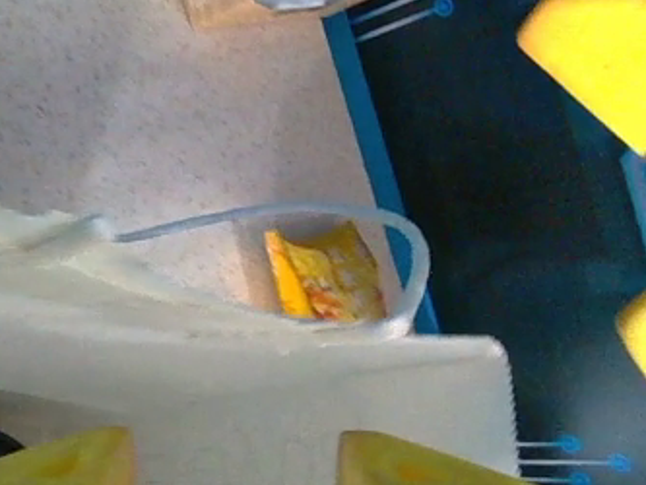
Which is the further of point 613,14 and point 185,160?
point 185,160

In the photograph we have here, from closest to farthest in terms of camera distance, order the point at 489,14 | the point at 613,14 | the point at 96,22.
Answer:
the point at 613,14
the point at 96,22
the point at 489,14

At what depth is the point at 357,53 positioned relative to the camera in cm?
76.0

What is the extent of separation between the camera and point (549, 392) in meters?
0.75

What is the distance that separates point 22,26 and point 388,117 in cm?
41.8

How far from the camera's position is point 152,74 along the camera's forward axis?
503 millimetres

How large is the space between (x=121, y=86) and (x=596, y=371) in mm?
495

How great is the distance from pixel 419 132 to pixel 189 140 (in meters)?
0.30

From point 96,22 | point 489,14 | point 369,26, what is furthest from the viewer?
point 369,26

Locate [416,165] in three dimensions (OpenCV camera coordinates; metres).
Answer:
(0.090, -0.076, 0.758)

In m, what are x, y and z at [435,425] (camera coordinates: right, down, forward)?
(0.028, 0.046, 0.200)

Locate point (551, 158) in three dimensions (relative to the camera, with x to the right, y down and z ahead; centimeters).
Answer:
(19.9, -7.5, 69.2)

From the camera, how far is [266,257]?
0.57 meters

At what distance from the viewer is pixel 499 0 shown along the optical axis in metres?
0.68

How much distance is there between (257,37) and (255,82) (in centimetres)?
4.2

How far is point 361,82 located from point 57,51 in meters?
0.37

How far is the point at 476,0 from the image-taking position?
2.265 ft

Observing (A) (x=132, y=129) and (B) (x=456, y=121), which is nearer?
(A) (x=132, y=129)

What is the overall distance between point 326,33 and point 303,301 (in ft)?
0.98

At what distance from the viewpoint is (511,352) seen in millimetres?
756

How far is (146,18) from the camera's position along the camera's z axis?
0.51m

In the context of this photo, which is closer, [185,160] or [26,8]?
[26,8]

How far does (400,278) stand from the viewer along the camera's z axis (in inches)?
29.00
